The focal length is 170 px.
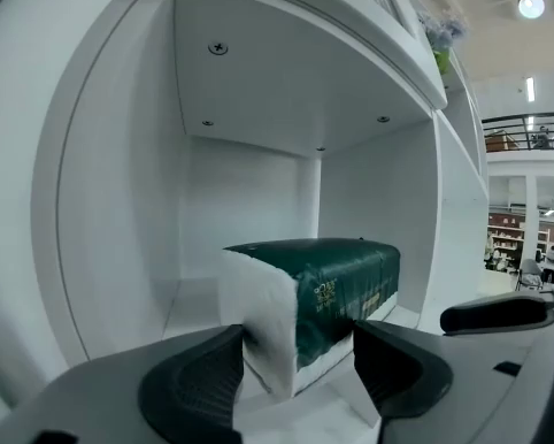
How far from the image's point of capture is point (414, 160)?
6.59 inches

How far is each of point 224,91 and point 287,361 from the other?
9.37 inches

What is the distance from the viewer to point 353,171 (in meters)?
0.257

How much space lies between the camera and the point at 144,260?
12.0 centimetres

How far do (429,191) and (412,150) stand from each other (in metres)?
0.058

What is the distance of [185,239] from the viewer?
10.79 inches

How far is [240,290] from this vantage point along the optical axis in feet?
0.264

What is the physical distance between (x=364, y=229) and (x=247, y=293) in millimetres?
209

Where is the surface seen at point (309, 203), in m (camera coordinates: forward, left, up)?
(0.360, -0.068, 0.041)

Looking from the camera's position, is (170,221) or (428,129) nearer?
(428,129)

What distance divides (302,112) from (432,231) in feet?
0.676

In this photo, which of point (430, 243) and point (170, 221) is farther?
point (170, 221)

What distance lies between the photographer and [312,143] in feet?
0.925

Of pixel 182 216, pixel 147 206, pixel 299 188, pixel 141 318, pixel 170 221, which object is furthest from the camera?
pixel 299 188

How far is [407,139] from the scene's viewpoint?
0.175 m

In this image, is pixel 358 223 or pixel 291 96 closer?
pixel 291 96

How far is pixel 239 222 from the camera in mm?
309

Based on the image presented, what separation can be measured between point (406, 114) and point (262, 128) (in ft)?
0.632

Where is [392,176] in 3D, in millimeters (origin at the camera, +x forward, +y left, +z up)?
(195, -147, 62)

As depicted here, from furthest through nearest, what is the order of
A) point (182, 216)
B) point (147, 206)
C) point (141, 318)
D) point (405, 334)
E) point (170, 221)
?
point (182, 216), point (170, 221), point (147, 206), point (141, 318), point (405, 334)

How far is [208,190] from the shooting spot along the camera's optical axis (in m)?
0.287

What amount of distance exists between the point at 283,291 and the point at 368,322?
4.9 centimetres

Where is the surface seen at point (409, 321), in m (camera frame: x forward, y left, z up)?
(0.144, -0.150, -0.111)
